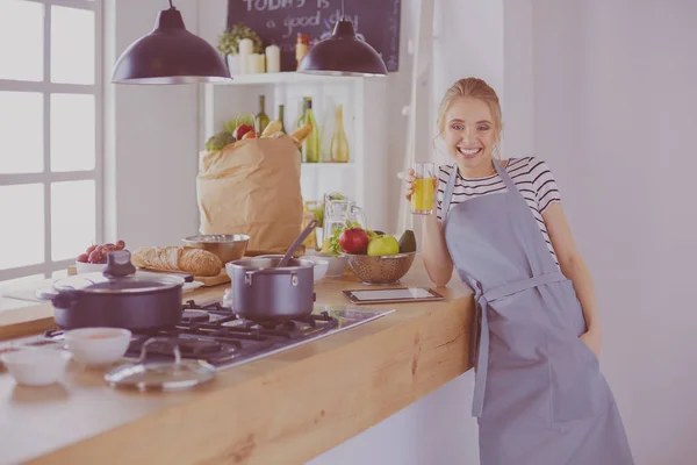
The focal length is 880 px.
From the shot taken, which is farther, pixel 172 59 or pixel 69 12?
pixel 69 12

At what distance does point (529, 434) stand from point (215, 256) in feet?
3.28

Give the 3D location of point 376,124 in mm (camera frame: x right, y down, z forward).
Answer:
(136, -513, 4195)

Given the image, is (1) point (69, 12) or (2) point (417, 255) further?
(1) point (69, 12)

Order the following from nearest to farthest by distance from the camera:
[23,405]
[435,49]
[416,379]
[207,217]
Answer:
[23,405] → [416,379] → [207,217] → [435,49]

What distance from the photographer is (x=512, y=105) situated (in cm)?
350

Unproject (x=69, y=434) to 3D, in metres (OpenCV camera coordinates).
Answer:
(-0.38, 0.27, 1.19)

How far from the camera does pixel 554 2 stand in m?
3.60

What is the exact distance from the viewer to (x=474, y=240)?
2.47 metres

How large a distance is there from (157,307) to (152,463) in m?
0.42

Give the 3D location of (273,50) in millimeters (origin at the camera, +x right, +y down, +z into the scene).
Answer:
(-373, -905, 4375)

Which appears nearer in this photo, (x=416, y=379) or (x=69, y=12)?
(x=416, y=379)

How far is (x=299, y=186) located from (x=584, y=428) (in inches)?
48.5

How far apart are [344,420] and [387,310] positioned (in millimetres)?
417

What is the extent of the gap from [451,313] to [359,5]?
2363mm

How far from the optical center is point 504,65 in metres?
3.46

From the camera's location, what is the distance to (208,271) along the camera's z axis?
2.47 metres

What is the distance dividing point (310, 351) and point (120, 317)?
0.36 m

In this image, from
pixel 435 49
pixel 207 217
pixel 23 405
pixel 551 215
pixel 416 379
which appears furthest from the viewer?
pixel 435 49

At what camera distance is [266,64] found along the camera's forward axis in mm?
4430

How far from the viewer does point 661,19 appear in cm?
336

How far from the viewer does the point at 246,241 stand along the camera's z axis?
2.72m

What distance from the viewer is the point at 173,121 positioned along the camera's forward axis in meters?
4.67
